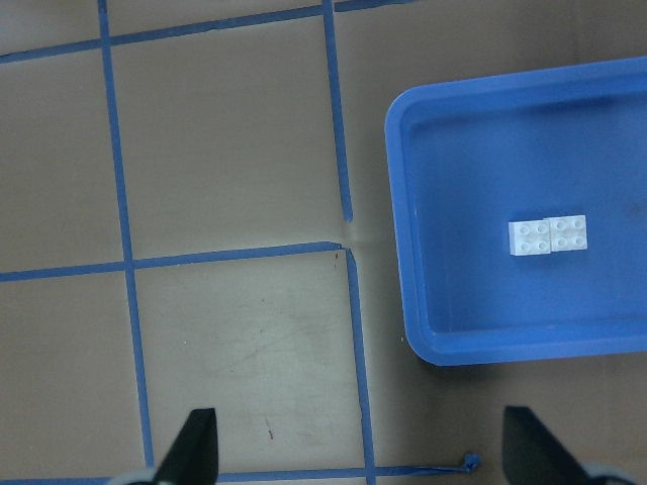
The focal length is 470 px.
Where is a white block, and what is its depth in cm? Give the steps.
Pixel: (529, 234)
Edges: (510, 239), (549, 236)
Span in pixels = √((549 - 510)² + (239 - 236)²) = 39 px
Actual span ≈ 3.5 cm
Depth = focal length · actual span / span in pixels = 470 · 3.5 / 39 = 42.2 cm
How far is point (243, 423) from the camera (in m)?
0.497
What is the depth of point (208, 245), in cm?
49.4
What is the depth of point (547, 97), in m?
0.443
